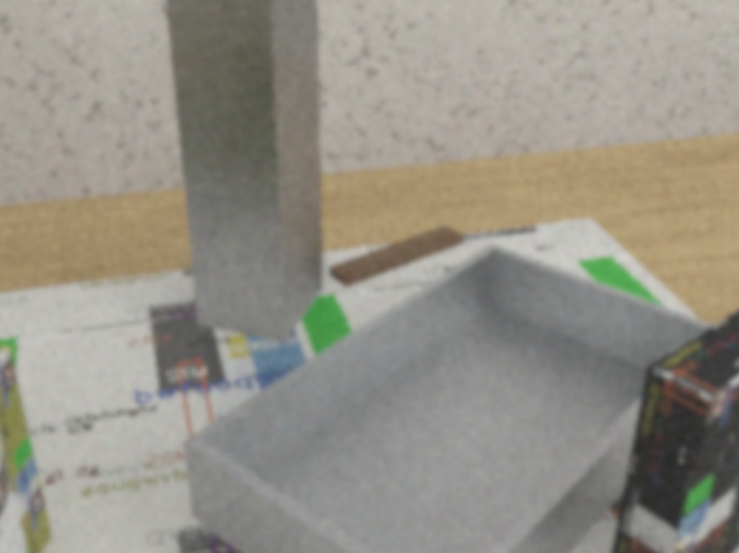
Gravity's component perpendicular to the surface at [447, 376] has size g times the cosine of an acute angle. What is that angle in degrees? Approx. 0°
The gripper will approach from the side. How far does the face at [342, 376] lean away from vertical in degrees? Approx. 0°
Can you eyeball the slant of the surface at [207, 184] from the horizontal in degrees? Approx. 90°
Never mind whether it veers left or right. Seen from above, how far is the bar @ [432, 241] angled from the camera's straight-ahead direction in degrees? Approx. 53°
